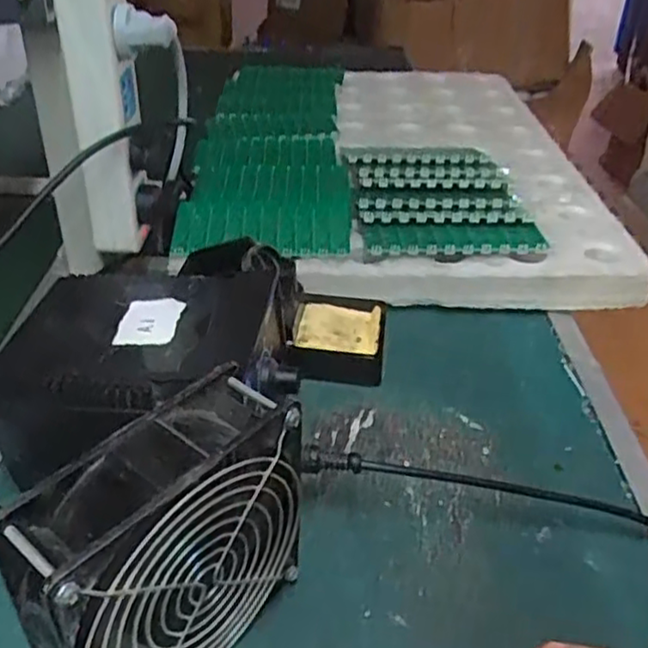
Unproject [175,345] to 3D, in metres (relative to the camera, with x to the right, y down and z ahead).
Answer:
(-0.077, 0.011, 0.346)

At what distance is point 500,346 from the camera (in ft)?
1.680

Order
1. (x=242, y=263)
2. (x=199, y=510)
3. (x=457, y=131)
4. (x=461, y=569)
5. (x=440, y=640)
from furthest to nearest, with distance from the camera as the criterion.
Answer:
1. (x=457, y=131)
2. (x=242, y=263)
3. (x=461, y=569)
4. (x=440, y=640)
5. (x=199, y=510)

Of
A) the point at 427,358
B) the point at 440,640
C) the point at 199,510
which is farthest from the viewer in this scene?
the point at 427,358

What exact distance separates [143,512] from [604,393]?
345mm

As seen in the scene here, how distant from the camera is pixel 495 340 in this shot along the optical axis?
1.695ft

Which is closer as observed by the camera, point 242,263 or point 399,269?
point 242,263

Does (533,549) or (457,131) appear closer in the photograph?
(533,549)

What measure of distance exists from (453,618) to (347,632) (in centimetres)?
5.2

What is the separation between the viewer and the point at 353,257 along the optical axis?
0.523 metres

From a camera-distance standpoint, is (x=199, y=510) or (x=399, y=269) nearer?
(x=199, y=510)

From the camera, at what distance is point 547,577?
13.67 inches

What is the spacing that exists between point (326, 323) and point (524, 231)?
17.9 cm

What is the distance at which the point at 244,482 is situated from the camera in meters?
0.260

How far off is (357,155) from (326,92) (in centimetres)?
17.9

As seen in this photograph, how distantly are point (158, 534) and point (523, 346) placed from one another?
351 mm

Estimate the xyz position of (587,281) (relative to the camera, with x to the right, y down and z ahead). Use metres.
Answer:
(0.197, -0.032, 0.520)

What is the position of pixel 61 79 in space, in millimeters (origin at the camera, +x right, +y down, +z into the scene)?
(-176, -164, 446)

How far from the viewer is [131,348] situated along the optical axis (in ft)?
1.136

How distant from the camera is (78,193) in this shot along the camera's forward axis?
500mm

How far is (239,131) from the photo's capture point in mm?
711

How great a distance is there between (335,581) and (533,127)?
0.619 meters

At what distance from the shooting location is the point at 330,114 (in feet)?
2.471
